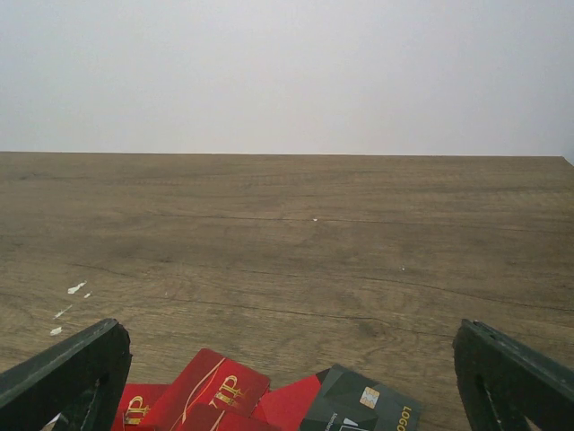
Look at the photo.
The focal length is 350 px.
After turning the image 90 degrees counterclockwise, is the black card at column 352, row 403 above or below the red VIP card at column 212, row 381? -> above
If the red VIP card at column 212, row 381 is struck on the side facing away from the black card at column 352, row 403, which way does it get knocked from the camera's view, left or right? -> right
